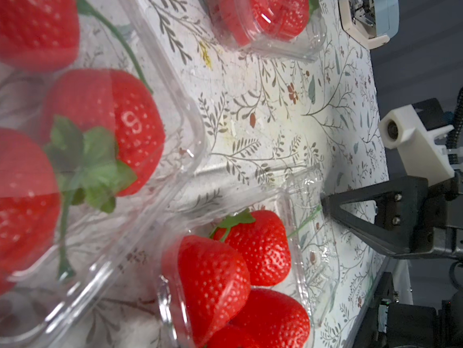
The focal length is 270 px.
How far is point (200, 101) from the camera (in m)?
0.158
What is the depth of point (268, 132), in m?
0.212
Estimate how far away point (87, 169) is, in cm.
7.8
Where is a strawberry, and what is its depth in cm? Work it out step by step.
Pixel: (254, 233)
Endpoints: (236, 215), (286, 276)
Span in the image = sqrt((286 - 236)^2 + (276 - 215)^2) = 79 px
Physical span ≈ 3.9 cm
Depth = focal length * physical span / span in the image = 270 * 3.9 / 79 = 13.3 cm
